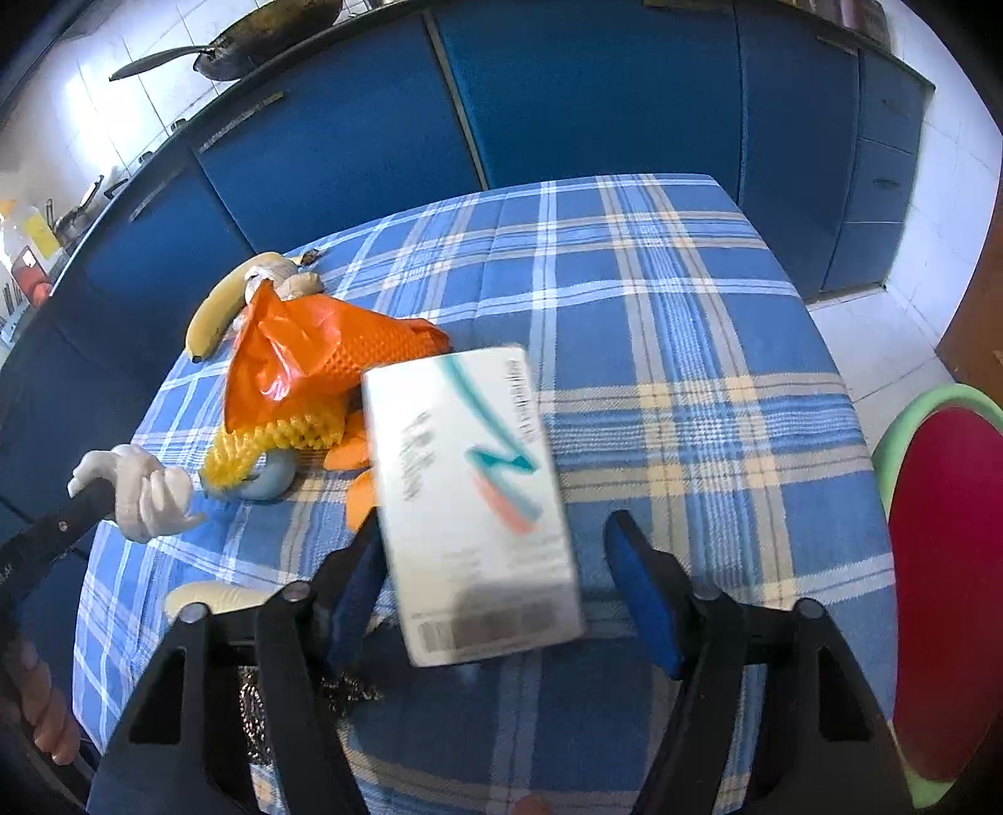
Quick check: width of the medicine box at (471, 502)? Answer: 0.051 m
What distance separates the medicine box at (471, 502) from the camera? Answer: 0.102 m
